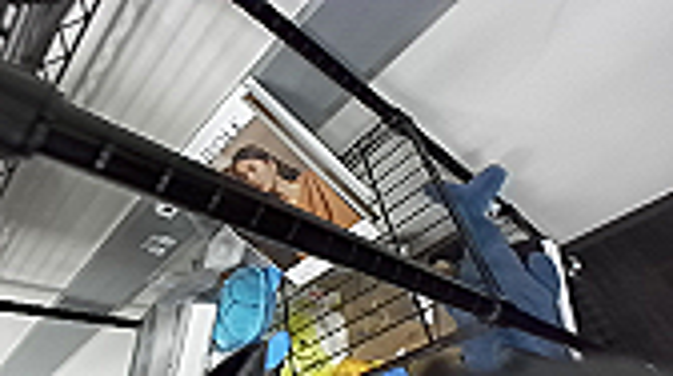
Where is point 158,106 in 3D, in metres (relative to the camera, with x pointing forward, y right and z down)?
(0.539, -0.261, -0.132)

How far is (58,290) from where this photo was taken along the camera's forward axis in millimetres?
854

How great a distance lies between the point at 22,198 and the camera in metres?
0.615

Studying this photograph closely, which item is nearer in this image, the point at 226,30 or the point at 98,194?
the point at 226,30

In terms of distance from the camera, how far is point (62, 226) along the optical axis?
2.213 ft

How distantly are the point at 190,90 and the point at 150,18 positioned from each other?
0.107m

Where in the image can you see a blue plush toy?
(502, 262)

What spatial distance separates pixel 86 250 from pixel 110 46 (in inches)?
18.76

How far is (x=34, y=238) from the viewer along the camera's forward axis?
700mm

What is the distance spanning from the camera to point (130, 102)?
0.532 metres

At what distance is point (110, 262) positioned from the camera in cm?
74.2

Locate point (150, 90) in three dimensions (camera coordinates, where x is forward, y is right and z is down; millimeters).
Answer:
(518, -263, -151)

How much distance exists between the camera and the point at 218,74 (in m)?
0.510

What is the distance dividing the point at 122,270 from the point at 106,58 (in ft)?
1.596

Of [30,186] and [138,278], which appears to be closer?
[30,186]

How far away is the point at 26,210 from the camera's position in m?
0.636

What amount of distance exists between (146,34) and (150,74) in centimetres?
5.8
